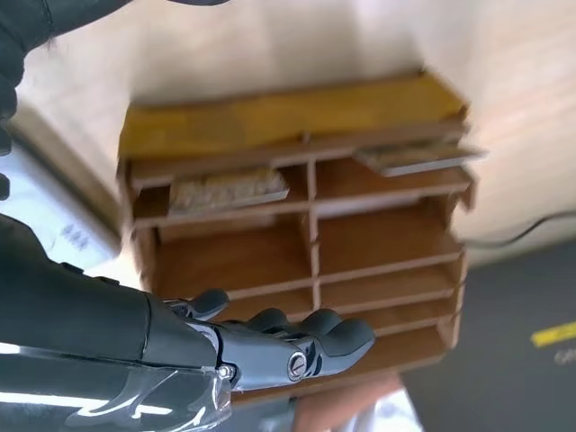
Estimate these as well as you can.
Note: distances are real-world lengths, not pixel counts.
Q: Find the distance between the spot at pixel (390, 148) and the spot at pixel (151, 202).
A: roughly 5.4 inches
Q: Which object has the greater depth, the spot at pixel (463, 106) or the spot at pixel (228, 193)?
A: the spot at pixel (463, 106)
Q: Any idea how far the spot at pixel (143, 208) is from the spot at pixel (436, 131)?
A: roughly 6.9 inches
